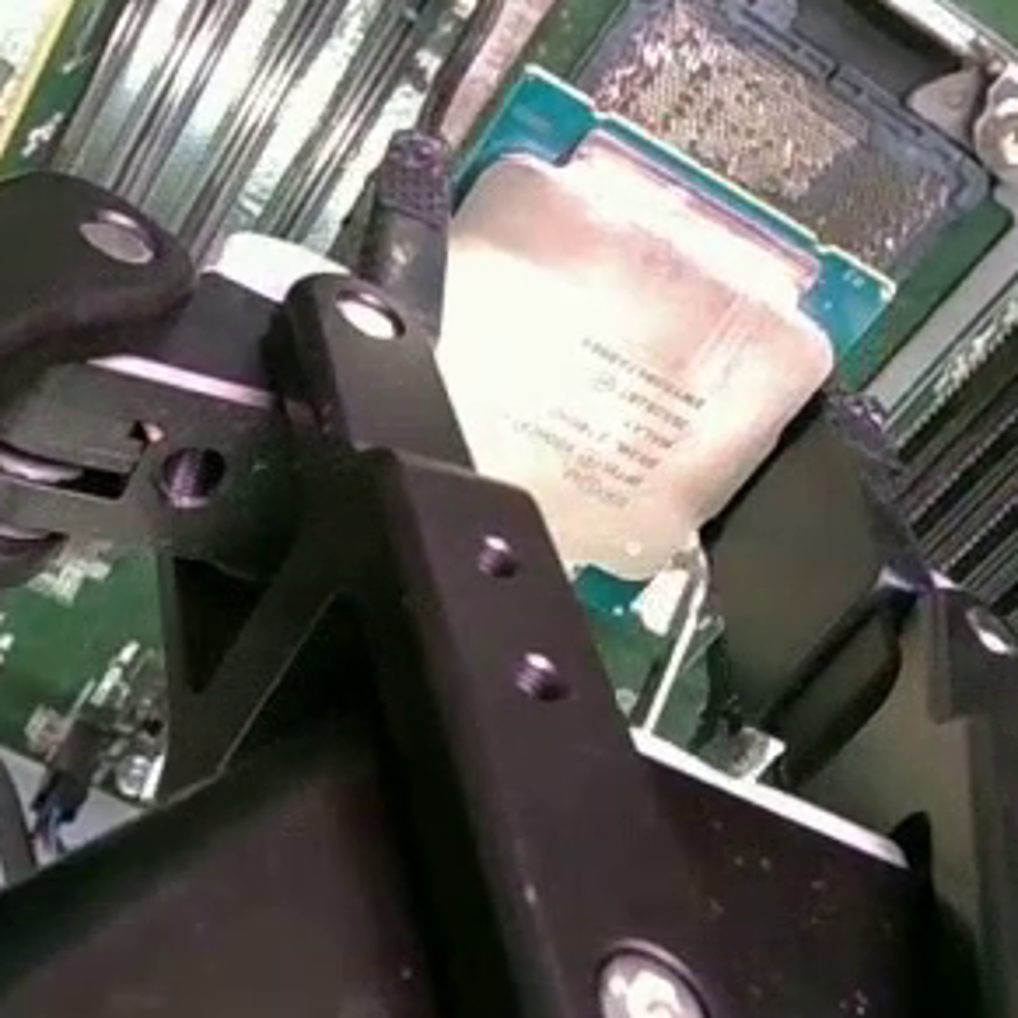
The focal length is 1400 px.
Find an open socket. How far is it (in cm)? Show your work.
Location: (781, 82)
Opposite edges: (616, 17), (954, 234)
Size in the image = sqrt((954 - 616)^2 + (234 - 17)^2) = 402 px
Physical size ≈ 5.3 cm
Depth = focal length * physical size / size in the image = 1400 * 5.3 / 402 = 18.5 cm
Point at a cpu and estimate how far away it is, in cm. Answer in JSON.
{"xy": [641, 390], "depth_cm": 14.7}
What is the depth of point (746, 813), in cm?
8.8
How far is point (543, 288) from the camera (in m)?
0.141
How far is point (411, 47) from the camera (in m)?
0.171
